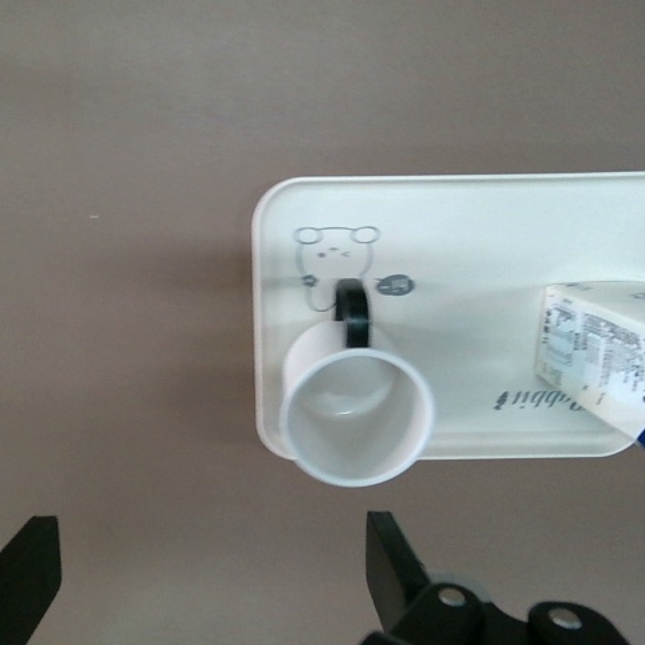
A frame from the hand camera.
Seen from the wrist camera, the cup @ column 355, row 418 is offset from the fingertips by 9.3 cm right.
Seen from the wrist camera, the tray @ column 461, row 214 is offset from the fingertips by 15.9 cm right.
Seen from the wrist camera, the carton @ column 608, row 362 is offset from the fingertips by 23.4 cm right.
